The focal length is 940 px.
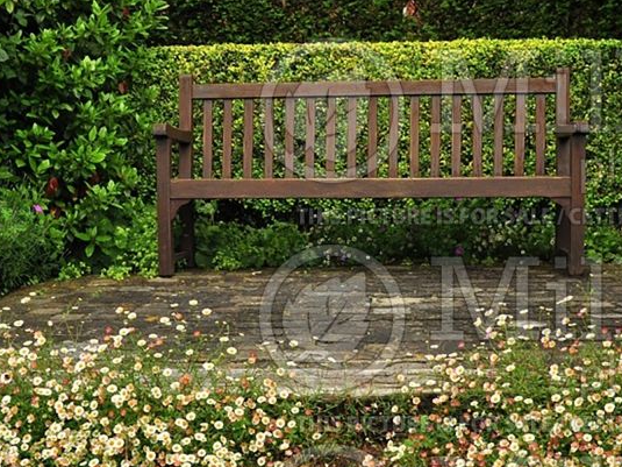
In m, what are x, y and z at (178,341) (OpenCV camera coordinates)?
(-0.49, 0.40, 3.49)

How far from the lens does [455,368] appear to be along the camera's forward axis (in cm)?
299

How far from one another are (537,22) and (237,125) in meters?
2.50

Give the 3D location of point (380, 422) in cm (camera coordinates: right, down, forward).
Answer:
(22, 60, 295)

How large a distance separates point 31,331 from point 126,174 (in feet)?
7.24

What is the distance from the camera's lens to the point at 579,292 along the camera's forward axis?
4644 millimetres

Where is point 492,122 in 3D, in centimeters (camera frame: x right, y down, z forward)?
(122, -74, 632)

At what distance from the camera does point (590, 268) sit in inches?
215

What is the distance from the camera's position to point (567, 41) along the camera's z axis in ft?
21.1

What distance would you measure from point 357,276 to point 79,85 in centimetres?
205

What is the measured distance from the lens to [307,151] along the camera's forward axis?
19.0 feet

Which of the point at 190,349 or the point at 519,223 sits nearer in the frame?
the point at 190,349

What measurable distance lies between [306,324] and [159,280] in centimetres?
166

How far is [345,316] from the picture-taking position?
419cm

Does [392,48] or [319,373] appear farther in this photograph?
[392,48]

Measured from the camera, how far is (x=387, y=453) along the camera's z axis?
278cm

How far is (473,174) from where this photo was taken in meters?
5.38

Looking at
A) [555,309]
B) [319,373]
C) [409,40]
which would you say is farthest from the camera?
[409,40]

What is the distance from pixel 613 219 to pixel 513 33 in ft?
5.45

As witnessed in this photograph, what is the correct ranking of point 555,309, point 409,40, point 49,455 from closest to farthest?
point 49,455, point 555,309, point 409,40

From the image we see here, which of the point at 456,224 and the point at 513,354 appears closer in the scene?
the point at 513,354

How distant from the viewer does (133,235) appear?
5.87 m

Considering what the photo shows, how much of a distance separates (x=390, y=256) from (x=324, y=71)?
4.43ft
